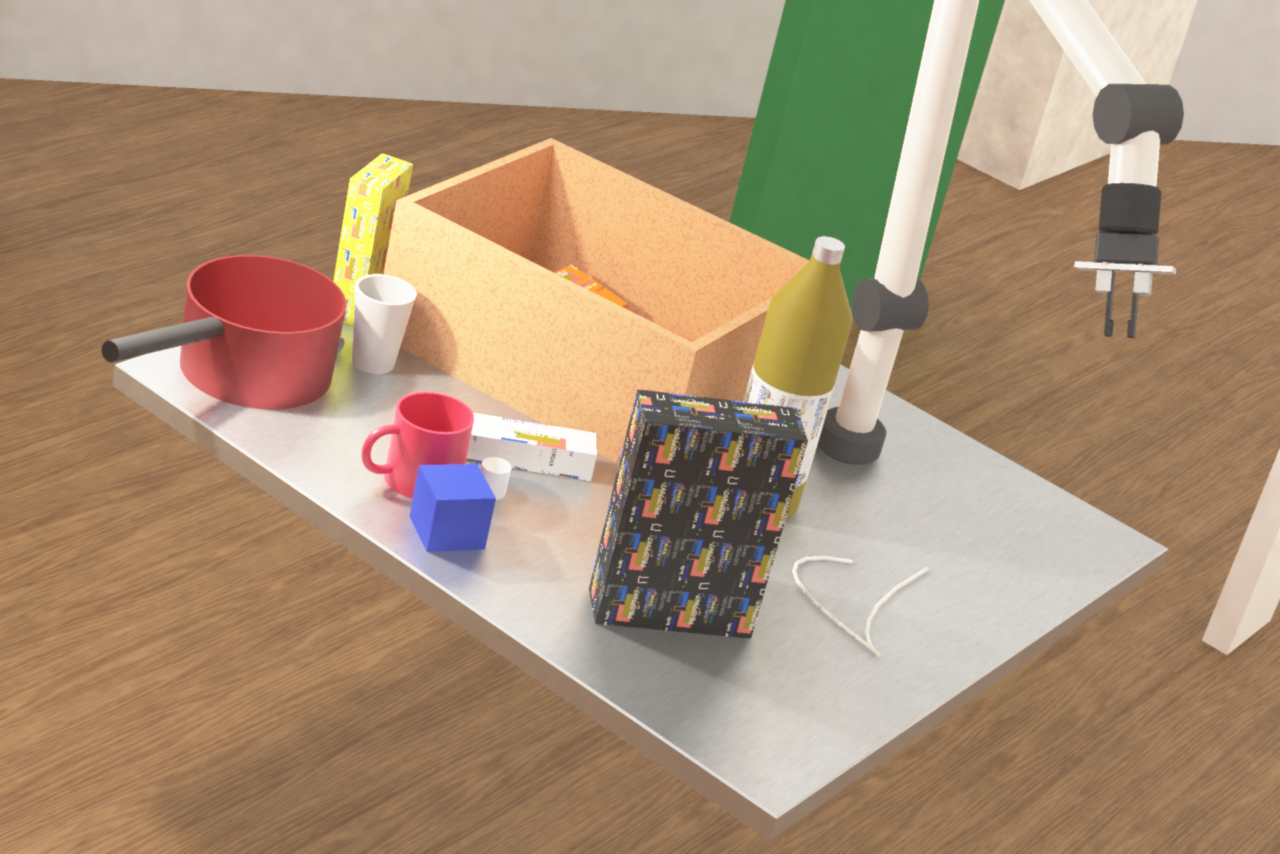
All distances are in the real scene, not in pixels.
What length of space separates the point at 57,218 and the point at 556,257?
64.42 inches

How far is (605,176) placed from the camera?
280.7cm

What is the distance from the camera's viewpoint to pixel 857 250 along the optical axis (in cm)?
441.5

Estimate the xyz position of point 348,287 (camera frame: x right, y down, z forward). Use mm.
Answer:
(-330, -158, 2682)

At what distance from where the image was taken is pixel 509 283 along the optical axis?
8.419 ft

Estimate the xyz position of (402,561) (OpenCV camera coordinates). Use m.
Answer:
(-0.233, 0.132, 2.325)

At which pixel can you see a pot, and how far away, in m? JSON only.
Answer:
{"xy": [246, 352], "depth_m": 2.471}

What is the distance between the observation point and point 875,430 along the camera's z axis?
267.8cm

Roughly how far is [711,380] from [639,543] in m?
0.327

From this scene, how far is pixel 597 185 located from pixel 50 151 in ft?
6.384

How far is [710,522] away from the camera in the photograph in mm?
2254

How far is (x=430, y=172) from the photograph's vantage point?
15.445ft

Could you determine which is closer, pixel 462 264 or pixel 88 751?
pixel 462 264

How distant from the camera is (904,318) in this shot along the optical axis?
8.494 feet

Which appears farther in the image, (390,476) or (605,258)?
(605,258)

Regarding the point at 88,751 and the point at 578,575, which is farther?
the point at 88,751

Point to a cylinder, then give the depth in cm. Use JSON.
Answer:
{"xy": [496, 475], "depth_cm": 243.7}

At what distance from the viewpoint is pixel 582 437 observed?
8.298 feet

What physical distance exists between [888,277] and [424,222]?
0.511m
